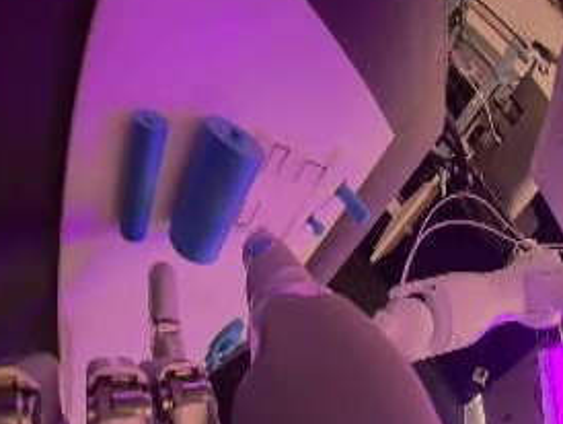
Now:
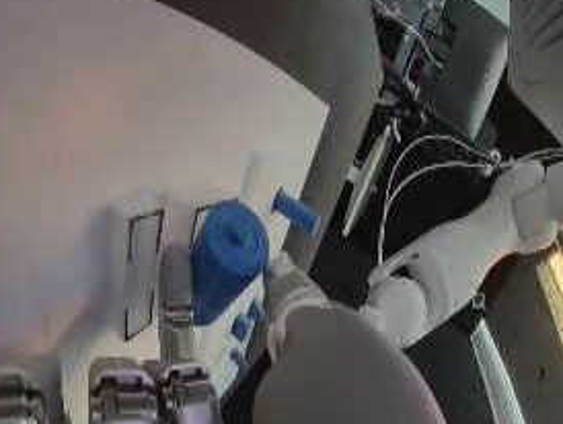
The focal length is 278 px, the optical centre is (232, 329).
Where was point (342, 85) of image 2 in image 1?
[408, 120]
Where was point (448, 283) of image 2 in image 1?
[456, 322]
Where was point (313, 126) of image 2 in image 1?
[378, 143]
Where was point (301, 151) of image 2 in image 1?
[365, 159]
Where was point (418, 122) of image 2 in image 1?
[464, 182]
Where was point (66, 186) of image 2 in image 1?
[247, 100]
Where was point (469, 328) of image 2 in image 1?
[465, 397]
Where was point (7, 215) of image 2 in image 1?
[216, 94]
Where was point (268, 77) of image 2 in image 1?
[362, 94]
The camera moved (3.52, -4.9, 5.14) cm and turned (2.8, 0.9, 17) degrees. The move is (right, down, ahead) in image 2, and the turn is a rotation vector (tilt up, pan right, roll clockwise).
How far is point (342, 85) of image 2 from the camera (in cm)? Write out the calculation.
In image 1: (408, 120)
Lens distortion: too large to triangulate
Estimated depth: about 27.5 cm
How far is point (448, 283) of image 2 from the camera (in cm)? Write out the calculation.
In image 1: (456, 322)
Lens distortion: too large to triangulate
Estimated depth: about 31.8 cm
